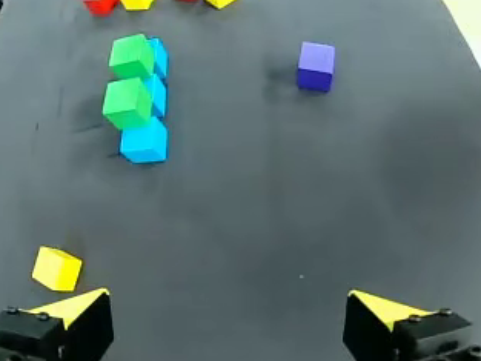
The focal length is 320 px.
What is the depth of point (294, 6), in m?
0.310
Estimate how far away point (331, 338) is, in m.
0.215
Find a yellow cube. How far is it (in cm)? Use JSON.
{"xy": [56, 269], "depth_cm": 23.9}
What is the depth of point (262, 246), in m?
0.246
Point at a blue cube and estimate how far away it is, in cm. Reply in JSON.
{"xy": [142, 143], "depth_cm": 25.7}
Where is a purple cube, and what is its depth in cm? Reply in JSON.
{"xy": [315, 66], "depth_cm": 25.0}
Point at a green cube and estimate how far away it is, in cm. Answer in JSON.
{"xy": [128, 97], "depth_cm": 23.8}
